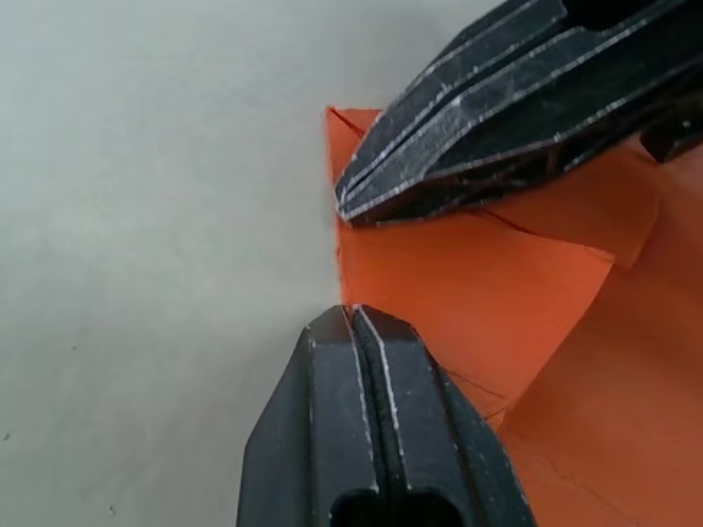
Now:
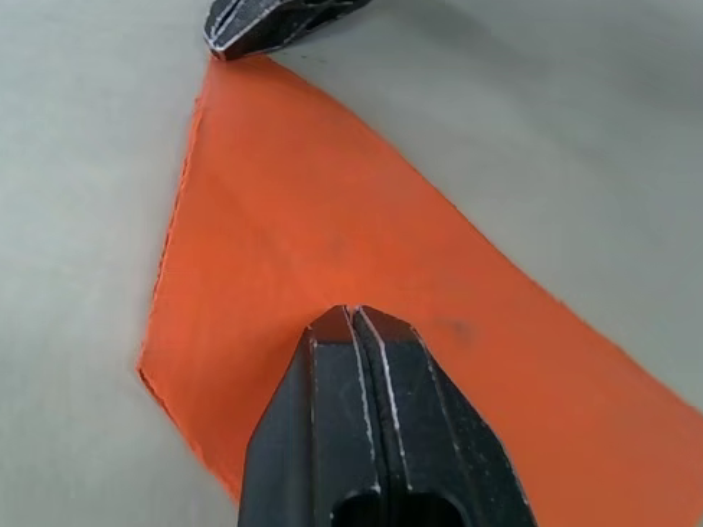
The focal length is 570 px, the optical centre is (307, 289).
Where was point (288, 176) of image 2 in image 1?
[469, 309]
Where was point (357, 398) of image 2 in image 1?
on the gripper
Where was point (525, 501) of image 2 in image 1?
on the gripper
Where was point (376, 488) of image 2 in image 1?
on the gripper
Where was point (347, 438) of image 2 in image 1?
on the gripper
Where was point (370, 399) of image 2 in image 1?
on the gripper
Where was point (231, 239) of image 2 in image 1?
hidden
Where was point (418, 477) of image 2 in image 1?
on the gripper
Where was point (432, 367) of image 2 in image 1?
on the gripper
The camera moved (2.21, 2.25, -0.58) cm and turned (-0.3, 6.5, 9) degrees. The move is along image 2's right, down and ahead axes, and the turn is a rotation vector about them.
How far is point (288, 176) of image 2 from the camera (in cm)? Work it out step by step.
Same point in image 1: (469, 309)
Lens distortion: small
Without the rotation = (469, 309) rotated by (0.3, -6.5, -9) degrees = (402, 286)
Parallax in x = 402 − 288 = 114 px
Pixels from centre = 402 − 307 = 95 px
Depth = (focal length × move right − pixels from centre × move ahead) / parallax = (570 × 2.21 − 95 × (-0.58)) / 114 = (1259.7 − (-55.1)) / 114 = 1314.8 / 114 = 11.5 cm
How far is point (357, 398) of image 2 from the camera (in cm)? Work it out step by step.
Same point in image 1: it moves with the camera, so can't triangulate
Depth by eye ≈ 6.7 cm
